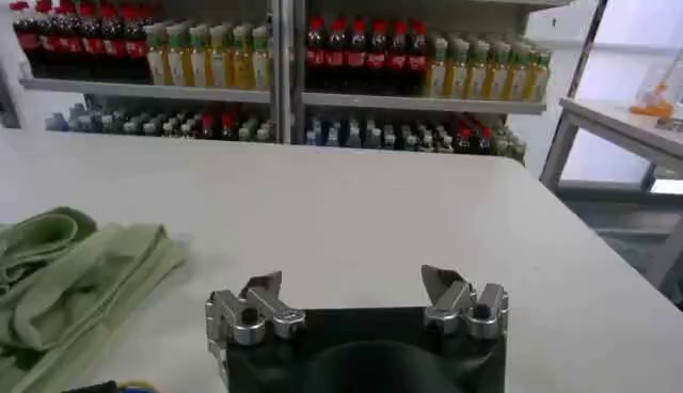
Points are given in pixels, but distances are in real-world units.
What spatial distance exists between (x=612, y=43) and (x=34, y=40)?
2.482m

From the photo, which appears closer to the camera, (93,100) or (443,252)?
(443,252)

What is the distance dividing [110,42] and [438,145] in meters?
1.204

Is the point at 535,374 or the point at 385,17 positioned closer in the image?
the point at 535,374

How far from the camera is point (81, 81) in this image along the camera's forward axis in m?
1.210

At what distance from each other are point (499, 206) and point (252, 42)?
108.7cm

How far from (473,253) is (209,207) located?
0.980ft

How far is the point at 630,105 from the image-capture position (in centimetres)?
109.5

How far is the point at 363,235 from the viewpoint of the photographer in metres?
0.382

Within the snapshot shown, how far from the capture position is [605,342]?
0.889 ft

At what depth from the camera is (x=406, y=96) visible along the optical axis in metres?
1.242

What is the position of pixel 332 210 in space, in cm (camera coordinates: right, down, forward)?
(-1.6, 0.9, 42.5)

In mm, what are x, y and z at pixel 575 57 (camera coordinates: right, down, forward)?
(1115, -709, 1696)

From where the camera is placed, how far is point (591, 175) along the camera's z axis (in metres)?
2.126

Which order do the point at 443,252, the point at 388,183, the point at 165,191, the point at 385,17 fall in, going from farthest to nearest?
the point at 385,17 → the point at 388,183 → the point at 165,191 → the point at 443,252

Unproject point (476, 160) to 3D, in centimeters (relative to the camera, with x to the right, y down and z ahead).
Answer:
(22.1, -7.2, 59.7)

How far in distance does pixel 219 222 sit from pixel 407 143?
3.389ft

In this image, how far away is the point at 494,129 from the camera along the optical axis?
1424 mm

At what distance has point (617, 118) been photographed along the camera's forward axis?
928 millimetres

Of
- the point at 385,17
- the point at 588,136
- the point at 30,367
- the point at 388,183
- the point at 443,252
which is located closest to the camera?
the point at 30,367

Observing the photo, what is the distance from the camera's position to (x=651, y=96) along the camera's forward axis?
968 mm

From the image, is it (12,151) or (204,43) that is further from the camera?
(204,43)

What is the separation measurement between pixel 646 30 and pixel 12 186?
245.8cm
